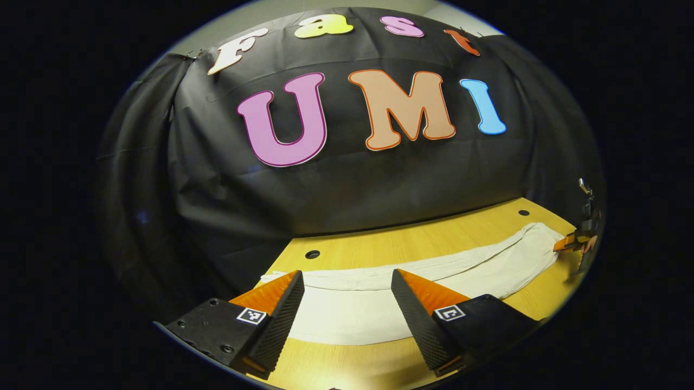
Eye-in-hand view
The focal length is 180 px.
Camera distance of the yellow wood-grain tabletop at pixel (450, 233) (metres)? Tell me briefly.
Estimated at 0.474 m.
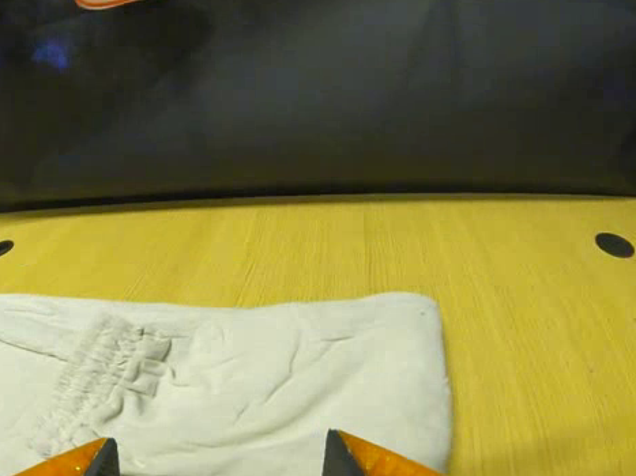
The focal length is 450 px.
Camera distance of the trousers at pixel (225, 388) (metres)? Tell me briefly.
Estimated at 0.289 m.
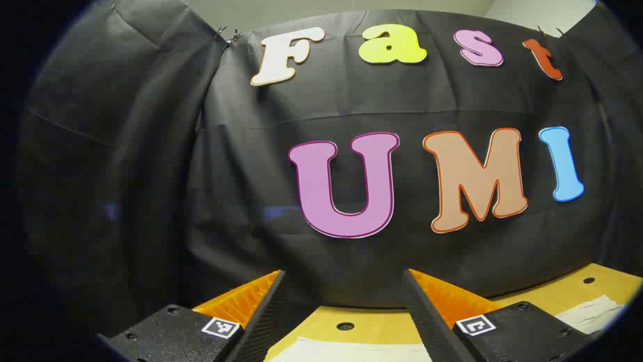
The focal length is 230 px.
Camera distance of the surface at (237, 277) (metres)? Tell me briefly.
Estimated at 0.679 m.
